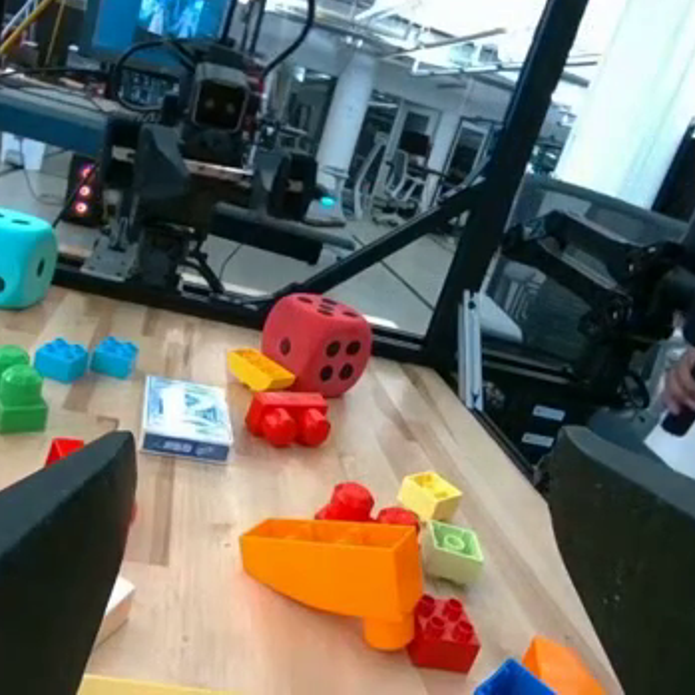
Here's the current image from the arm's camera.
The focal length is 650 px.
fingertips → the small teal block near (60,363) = 44.0 cm.
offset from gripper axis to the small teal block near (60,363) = Left by 18.5 cm, down by 13.4 cm.
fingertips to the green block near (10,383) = 36.2 cm.
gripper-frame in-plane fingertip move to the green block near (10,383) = Left by 18.7 cm, down by 11.3 cm.
